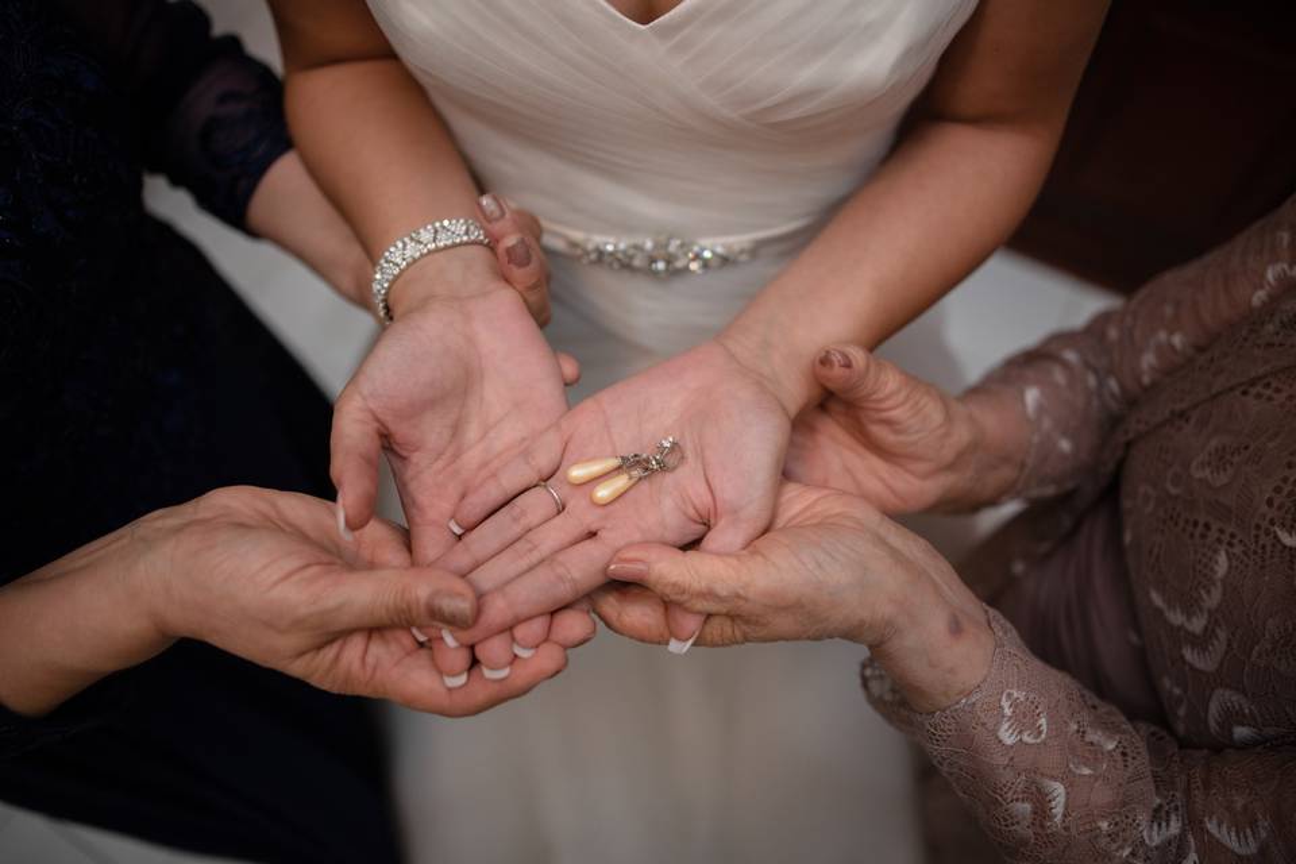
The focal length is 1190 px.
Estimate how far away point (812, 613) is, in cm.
48.9
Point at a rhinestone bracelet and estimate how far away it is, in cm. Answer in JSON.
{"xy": [421, 249], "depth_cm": 58.8}
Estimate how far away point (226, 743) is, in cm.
62.7
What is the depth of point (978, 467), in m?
0.62
